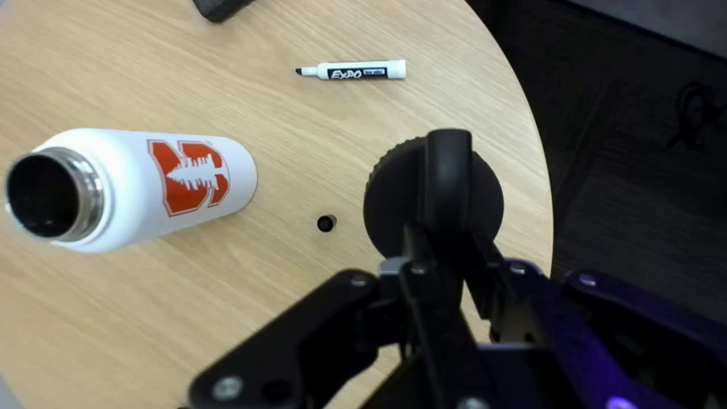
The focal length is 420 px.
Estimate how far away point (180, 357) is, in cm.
53.0
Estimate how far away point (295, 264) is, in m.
0.489
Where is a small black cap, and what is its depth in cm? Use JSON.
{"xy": [325, 222], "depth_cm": 45.1}
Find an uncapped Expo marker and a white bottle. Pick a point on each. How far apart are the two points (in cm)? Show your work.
Uncapped Expo marker: at (357, 70), depth ~ 43.0 cm
White bottle: at (131, 187), depth ~ 28.9 cm
Gap across the image ~ 20.0 cm
Depth gap = 43.0 - 28.9 = 14.1 cm
Distance = sqrt(gap across the image**2 + depth gap**2) = sqrt(20.0**2 + 14.1**2) = 24.5 cm
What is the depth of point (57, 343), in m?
0.558
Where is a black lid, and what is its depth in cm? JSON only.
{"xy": [449, 176], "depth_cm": 16.7}
